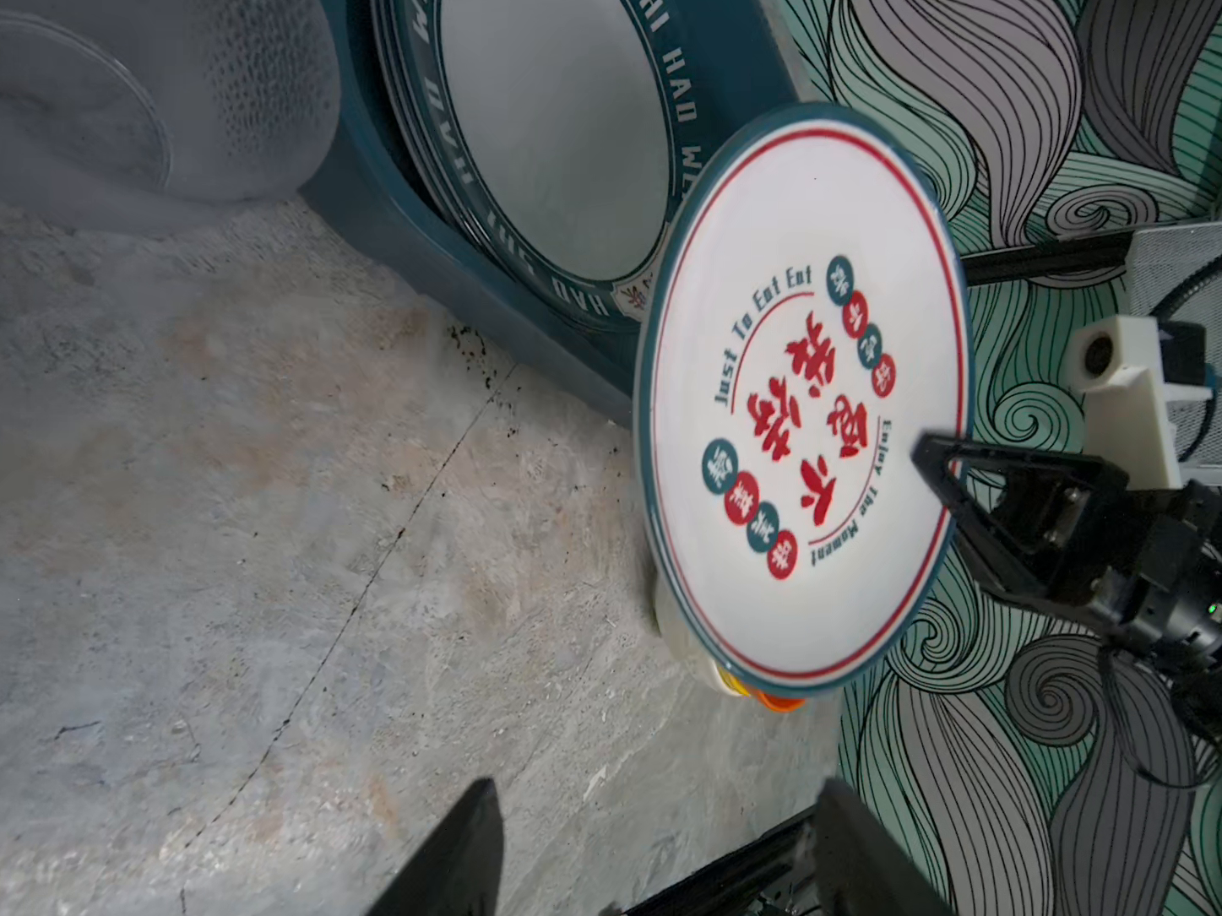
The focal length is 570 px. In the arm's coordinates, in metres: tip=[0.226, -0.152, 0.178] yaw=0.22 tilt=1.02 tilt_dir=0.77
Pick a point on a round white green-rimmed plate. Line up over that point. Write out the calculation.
Round white green-rimmed plate: at (801, 360)
Where the gripper would land: (241, 639)
Error right in the picture ≈ 0.135 m
Error up in the picture ≈ 0.093 m
Picture right, in the arm's axes = (cos(yaw), sin(yaw)) = (cos(0.22), sin(0.22)) = (0.976, 0.218)
Picture up, in the arm's axes = (-sin(yaw), cos(yaw)) = (-0.218, 0.976)
Move = error right × picture right + error up × picture up = 0.135 × (0.976, 0.218) + 0.093 × (-0.218, 0.976) = (0.111, 0.120) m
Goal = tip + move = (0.226, -0.152) + (0.111, 0.120) = (0.337, -0.032) m
Length of the move = √(0.111² + 0.120²) = 0.163 m
Lined up already (within 0.02 m)? 0.163 ≥ 0.02, so no
